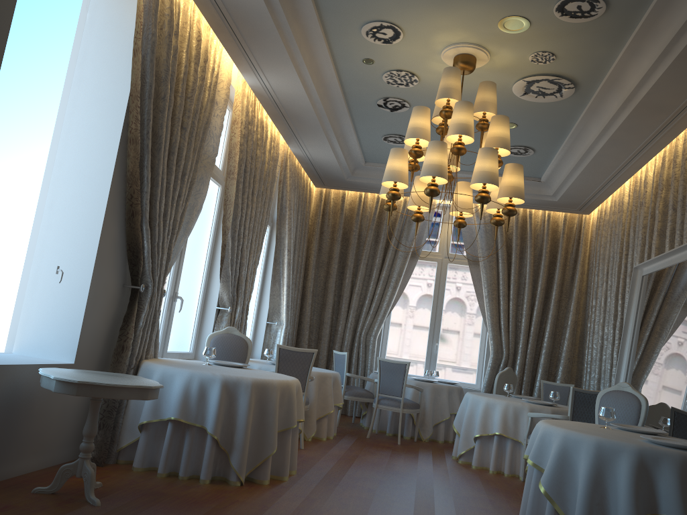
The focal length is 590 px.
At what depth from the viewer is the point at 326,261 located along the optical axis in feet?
36.8

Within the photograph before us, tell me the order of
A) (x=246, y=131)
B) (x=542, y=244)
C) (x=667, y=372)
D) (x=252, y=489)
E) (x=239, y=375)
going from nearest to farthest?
(x=252, y=489) → (x=239, y=375) → (x=667, y=372) → (x=246, y=131) → (x=542, y=244)

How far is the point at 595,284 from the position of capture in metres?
9.79

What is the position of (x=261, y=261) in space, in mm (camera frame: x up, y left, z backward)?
(-61, 1352, -9869)

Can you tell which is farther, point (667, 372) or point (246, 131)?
point (246, 131)

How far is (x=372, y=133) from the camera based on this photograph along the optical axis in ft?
28.8

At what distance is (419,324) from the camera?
17.4 m

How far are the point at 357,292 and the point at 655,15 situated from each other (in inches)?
266

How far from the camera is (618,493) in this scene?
3.84 m

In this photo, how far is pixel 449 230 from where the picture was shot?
1120 cm

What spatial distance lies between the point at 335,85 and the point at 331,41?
96cm

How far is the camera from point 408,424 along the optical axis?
28.5 feet

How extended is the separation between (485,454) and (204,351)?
143 inches

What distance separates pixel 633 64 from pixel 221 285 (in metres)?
5.11

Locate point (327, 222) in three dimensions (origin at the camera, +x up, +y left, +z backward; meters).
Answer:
(0.67, 0.30, -11.29)

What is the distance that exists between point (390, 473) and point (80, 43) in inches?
194

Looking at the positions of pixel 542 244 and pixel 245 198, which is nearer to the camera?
pixel 245 198

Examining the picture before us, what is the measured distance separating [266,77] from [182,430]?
400cm

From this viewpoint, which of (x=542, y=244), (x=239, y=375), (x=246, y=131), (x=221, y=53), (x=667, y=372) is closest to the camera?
(x=239, y=375)

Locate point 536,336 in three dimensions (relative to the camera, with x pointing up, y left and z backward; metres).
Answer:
(-1.36, -3.31, -10.21)

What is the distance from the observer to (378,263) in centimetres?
1082

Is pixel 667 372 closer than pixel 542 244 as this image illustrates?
Yes

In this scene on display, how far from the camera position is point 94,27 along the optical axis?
507 cm
